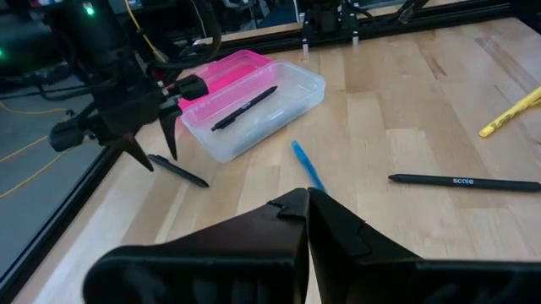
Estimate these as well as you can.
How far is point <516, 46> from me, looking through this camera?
454mm.

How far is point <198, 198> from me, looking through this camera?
355mm.

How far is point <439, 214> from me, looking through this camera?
275mm.

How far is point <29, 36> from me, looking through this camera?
246mm.

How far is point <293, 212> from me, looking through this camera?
80mm.

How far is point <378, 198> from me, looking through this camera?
303mm.

